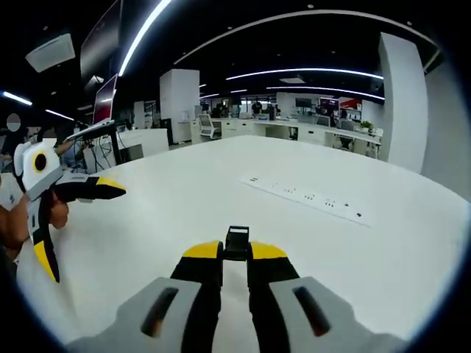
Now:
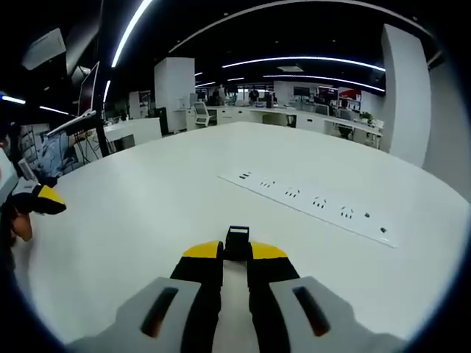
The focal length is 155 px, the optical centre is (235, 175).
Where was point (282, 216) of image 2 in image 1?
[283, 205]
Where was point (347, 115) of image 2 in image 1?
[348, 125]
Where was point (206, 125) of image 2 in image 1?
[211, 137]
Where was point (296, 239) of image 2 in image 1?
[294, 219]
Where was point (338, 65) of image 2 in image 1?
[338, 76]
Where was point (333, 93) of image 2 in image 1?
[333, 104]
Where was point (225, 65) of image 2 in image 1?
[229, 78]
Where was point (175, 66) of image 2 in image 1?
[180, 78]
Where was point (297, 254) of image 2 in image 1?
[295, 227]
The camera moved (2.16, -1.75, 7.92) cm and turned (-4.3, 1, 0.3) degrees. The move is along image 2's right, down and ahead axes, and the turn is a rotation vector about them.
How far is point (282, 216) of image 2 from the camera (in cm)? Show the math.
In image 1: (283, 205)
Lens distortion: small
Corrected for the turn = (283, 205) rotated by (4.3, -1, -0.3) degrees = (280, 193)
Disparity in y = 193 - 216 = -23 px
Pixels from centre = 193 - 175 = 18 px
Depth = (focal length * move down - pixels from centre * move ahead) / disparity = (155 * (-1.75) - 18 * 7.92) / (-23) = (-271.25 - 142.56) / (-23) = -413.81 / (-23) = 18.0 cm
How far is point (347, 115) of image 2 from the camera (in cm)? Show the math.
In image 1: (348, 125)
Lens distortion: too large to triangulate
Estimated depth: about 286.6 cm
